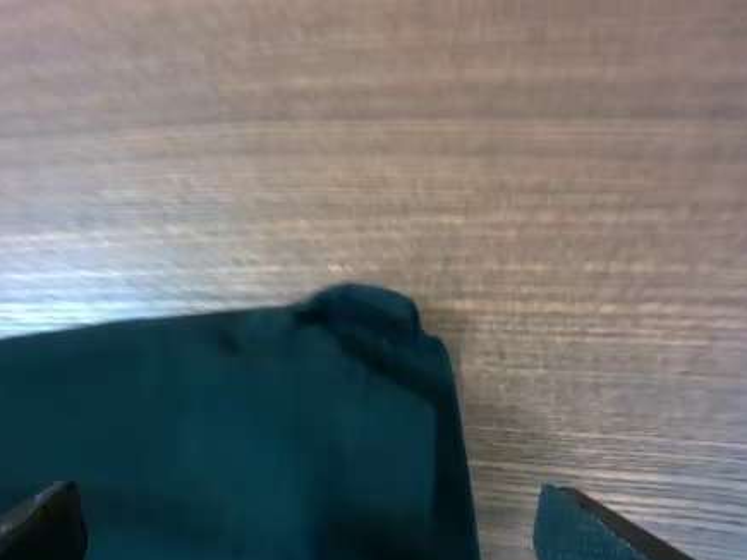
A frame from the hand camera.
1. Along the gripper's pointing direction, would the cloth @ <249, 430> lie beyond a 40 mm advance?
yes
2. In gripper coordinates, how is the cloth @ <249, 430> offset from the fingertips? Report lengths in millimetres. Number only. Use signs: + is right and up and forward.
[-22, -31, 63]
